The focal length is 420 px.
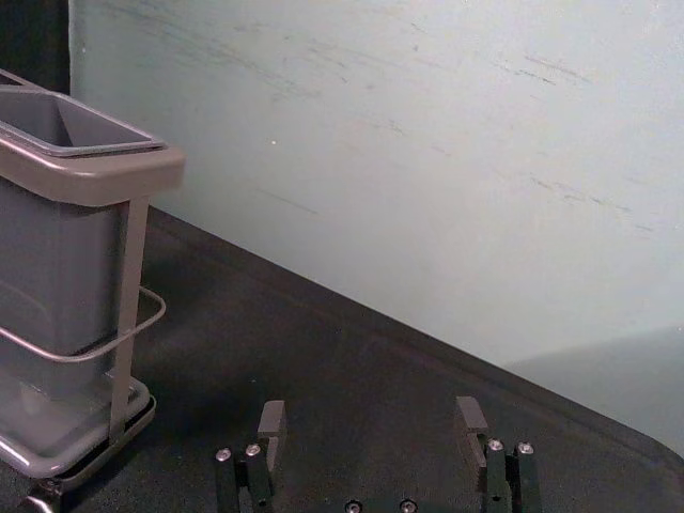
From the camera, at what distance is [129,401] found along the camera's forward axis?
234 mm

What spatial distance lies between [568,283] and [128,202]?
653 mm

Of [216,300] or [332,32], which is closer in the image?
[216,300]

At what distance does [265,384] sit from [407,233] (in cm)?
44.5

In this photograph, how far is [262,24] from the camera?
2.117ft

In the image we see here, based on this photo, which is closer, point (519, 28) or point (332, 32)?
point (519, 28)

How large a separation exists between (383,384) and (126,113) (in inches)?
28.33

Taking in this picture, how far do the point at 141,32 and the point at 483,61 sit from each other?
56.5 centimetres

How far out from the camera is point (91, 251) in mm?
165

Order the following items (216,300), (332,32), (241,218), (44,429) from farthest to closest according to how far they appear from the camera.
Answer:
(241,218) > (332,32) > (216,300) > (44,429)

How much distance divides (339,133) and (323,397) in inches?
18.51

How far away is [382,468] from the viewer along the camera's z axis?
0.273 meters

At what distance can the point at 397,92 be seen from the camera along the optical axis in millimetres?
621

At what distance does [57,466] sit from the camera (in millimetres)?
193

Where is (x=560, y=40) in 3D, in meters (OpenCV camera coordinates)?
(0.283, -0.281, 0.538)

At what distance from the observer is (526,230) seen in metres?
0.636

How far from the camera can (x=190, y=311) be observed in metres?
0.346

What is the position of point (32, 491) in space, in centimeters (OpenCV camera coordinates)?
(-14.5, 11.0, 19.7)

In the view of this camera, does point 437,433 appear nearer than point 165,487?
No

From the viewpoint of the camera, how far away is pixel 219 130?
0.733 metres

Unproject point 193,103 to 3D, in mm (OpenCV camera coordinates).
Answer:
(-256, -269, 729)

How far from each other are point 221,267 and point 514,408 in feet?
0.975

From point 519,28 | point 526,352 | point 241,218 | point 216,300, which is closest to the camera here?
point 216,300
